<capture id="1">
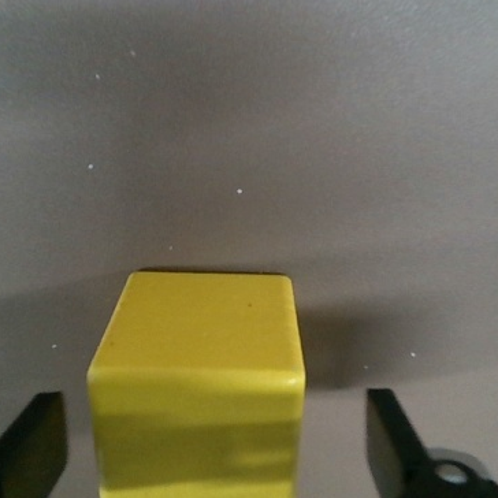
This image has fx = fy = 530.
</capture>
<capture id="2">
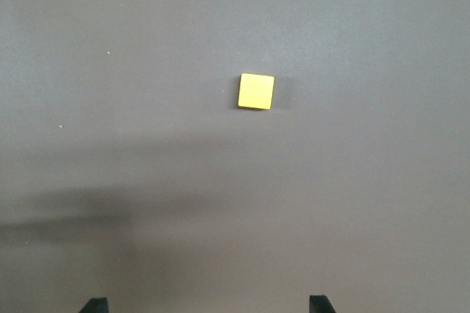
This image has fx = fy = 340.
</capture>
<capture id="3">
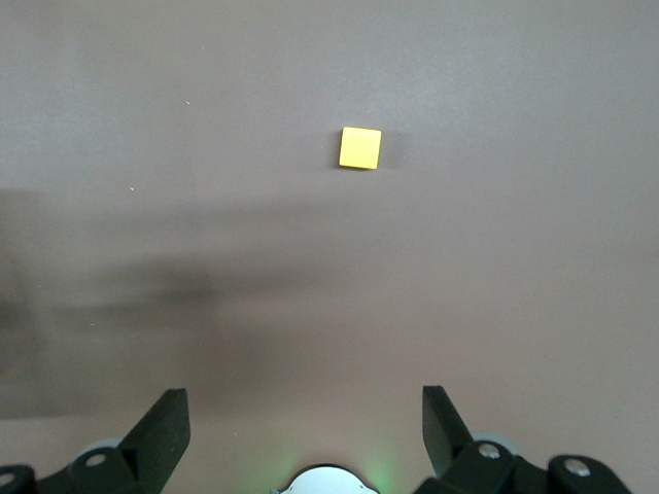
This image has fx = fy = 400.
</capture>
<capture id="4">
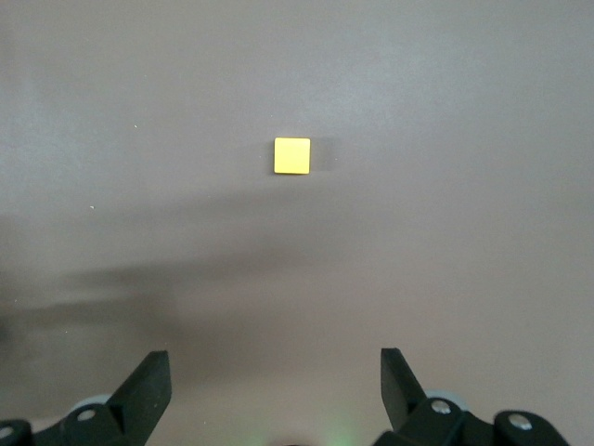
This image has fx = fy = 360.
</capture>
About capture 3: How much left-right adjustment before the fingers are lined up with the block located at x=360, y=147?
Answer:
It's 5.2 cm right.
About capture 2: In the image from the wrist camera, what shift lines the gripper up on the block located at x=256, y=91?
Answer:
5.2 cm right and 15.0 cm up should do it.
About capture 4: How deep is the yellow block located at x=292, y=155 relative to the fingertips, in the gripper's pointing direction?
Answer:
Approximately 37.0 cm.
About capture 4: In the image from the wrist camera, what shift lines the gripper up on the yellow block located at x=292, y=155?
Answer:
Slide 0.5 cm right and 11.7 cm up.
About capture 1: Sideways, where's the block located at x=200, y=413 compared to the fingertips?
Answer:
0.2 cm left, approximately.
